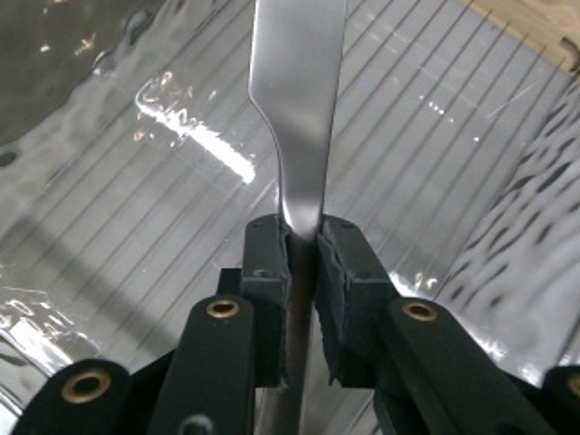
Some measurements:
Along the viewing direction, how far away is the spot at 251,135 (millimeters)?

166mm

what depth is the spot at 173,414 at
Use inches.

1.8in

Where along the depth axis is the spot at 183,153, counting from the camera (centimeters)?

16.1cm

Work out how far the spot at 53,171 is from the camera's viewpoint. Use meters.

0.151m

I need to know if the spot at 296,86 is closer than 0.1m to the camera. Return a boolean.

True

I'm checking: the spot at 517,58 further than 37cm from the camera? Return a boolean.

False

